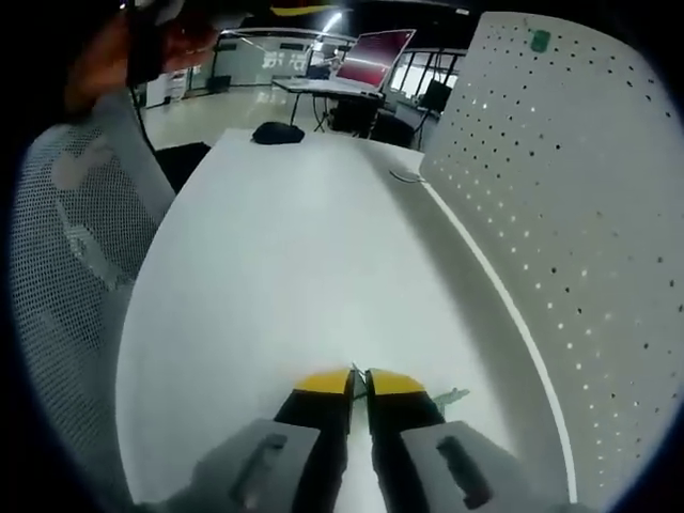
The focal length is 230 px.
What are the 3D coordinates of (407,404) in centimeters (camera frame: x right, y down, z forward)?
(2.1, 5.7, 7.5)

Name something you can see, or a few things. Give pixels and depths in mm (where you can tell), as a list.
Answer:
- green hook assembly [449, 397]
- white table [289, 246]: 199 mm

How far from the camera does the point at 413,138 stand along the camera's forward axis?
215.3 cm

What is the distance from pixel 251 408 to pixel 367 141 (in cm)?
54.3

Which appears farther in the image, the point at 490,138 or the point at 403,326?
the point at 490,138

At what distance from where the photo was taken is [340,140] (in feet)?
1.465

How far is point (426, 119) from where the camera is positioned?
203.3 centimetres

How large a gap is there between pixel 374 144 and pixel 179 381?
54.4 centimetres

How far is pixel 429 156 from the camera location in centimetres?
35.2

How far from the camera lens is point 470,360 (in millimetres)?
162

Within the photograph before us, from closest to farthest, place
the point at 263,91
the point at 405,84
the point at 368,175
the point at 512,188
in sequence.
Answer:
1. the point at 512,188
2. the point at 368,175
3. the point at 405,84
4. the point at 263,91

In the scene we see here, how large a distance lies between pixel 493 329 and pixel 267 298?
0.212 meters

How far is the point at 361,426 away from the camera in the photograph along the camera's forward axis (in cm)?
11.2

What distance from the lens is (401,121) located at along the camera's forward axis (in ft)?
6.890

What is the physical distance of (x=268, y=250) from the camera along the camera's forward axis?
0.189 metres

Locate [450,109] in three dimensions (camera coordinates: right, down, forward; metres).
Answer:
(0.155, -0.248, 0.282)

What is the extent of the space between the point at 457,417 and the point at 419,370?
2.00 inches

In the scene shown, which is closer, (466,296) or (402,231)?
(466,296)
